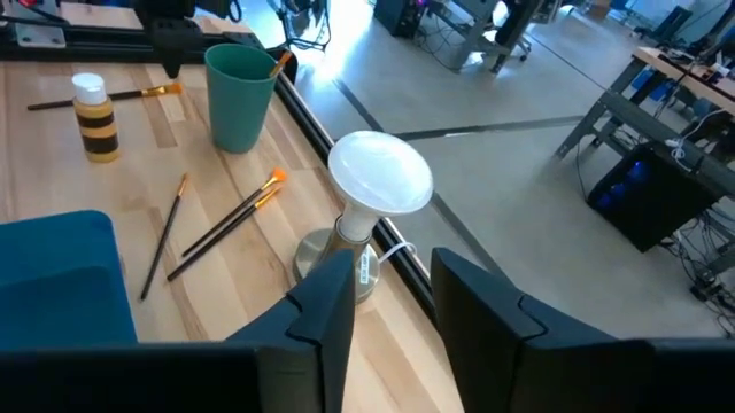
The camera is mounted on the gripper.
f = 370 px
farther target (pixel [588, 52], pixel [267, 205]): pixel [588, 52]
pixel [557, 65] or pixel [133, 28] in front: pixel [133, 28]
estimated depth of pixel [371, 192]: 0.30 m
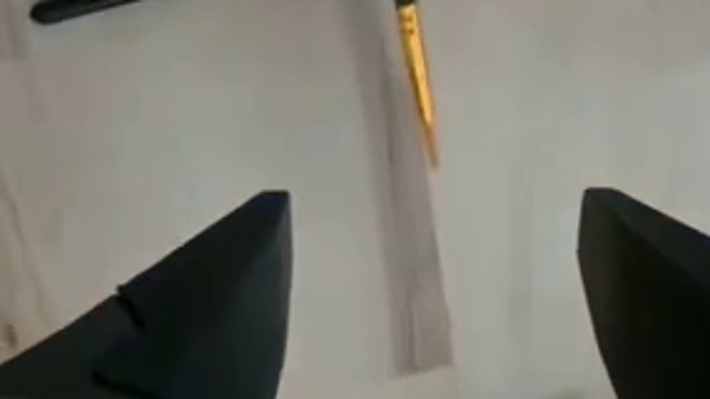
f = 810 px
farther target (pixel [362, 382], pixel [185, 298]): pixel [362, 382]
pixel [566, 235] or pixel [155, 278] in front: pixel [155, 278]
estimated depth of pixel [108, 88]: 0.16 m
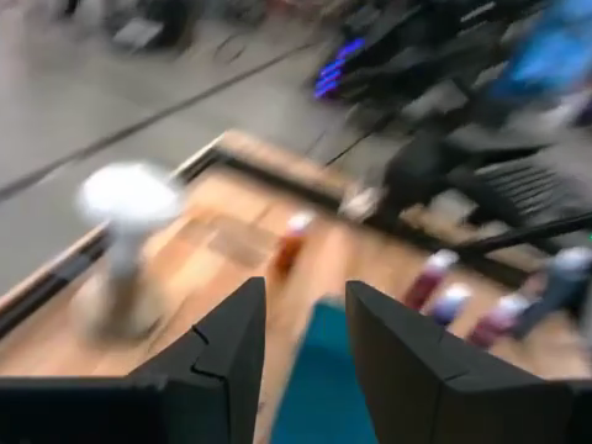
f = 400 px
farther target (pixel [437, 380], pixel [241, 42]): pixel [241, 42]
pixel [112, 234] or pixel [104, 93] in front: pixel [112, 234]
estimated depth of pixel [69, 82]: 2.87 m
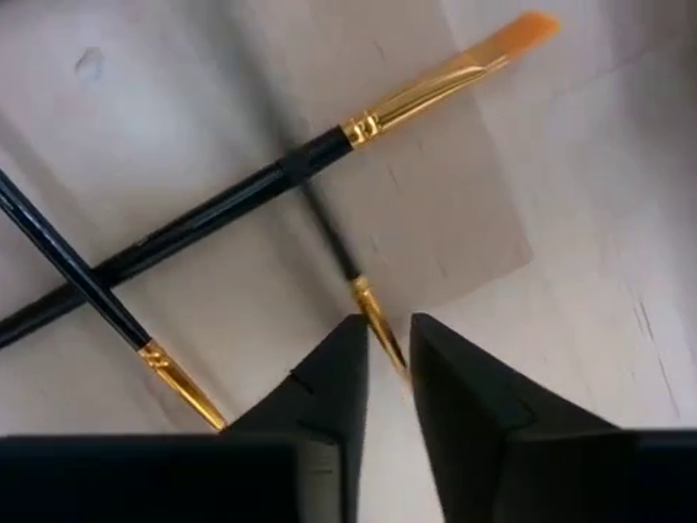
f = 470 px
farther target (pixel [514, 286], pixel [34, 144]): pixel [514, 286]
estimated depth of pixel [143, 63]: 0.09 m
